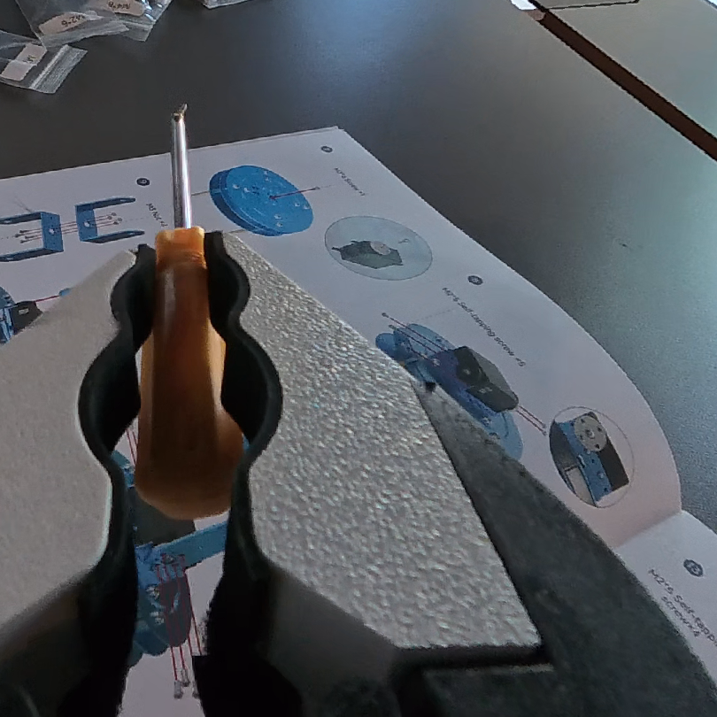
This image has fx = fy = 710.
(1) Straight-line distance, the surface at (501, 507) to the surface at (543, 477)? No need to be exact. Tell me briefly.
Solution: Close to 15 cm.
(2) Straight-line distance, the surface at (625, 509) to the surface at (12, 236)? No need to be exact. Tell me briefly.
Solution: Close to 21 cm.
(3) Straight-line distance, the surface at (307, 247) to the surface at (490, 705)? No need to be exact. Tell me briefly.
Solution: Close to 22 cm.
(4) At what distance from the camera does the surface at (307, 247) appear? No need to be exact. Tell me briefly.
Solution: I'd say 27 cm.
